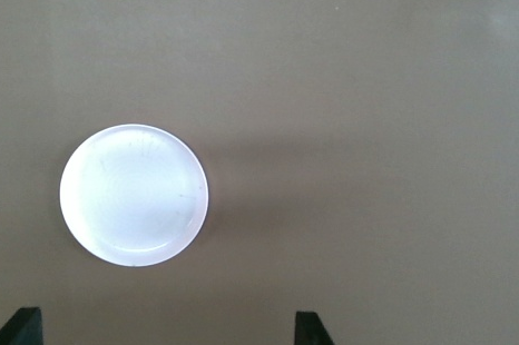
What is the fingertip distance to the small white plate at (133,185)? Use a full sentence.
From the fingertips, the distance to the small white plate comes to 40.0 centimetres.

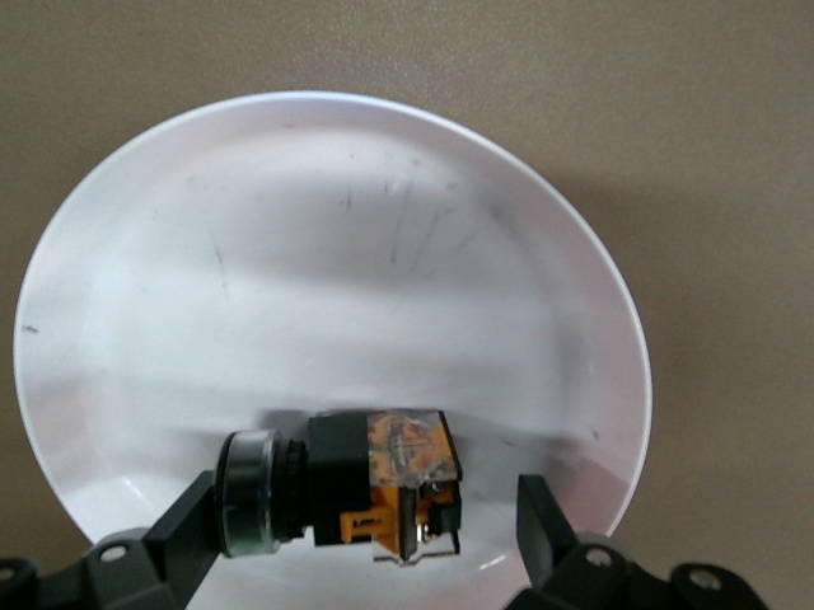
What is the fingertip distance to the small white plate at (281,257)? Use a full sentence.
From the fingertips, the distance to the small white plate comes to 8.1 centimetres.

